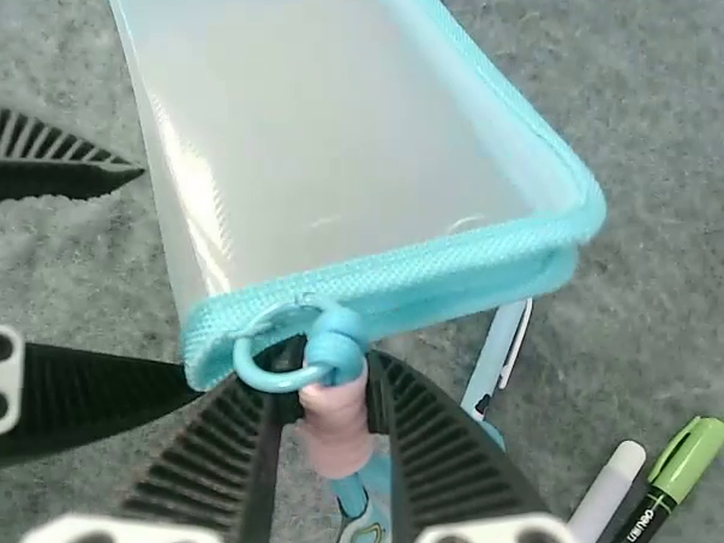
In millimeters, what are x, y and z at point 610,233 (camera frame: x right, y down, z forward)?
(114, -17, 248)

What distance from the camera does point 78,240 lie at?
23.2 centimetres

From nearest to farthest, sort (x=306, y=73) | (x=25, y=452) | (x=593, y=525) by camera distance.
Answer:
(x=25, y=452), (x=593, y=525), (x=306, y=73)

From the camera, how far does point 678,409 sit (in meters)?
0.235

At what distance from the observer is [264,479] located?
9.6 cm

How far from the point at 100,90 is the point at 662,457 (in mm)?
293

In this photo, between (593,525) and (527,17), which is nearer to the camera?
(593,525)

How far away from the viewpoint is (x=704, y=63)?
27.6 centimetres

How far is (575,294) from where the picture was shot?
0.241 m

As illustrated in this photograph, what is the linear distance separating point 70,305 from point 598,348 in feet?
0.743

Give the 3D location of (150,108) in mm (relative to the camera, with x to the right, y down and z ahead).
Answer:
(-95, -73, 246)

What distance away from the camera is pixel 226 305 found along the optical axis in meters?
0.141

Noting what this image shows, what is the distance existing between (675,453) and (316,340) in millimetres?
192

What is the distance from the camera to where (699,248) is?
0.249m

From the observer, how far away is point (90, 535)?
0.242 ft

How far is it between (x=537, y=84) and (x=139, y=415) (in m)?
0.224

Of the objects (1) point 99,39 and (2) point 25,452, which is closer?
(2) point 25,452

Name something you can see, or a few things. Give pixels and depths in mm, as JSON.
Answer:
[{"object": "white marker", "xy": [609, 482], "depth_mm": 226}, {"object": "pen", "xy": [501, 351], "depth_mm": 231}]
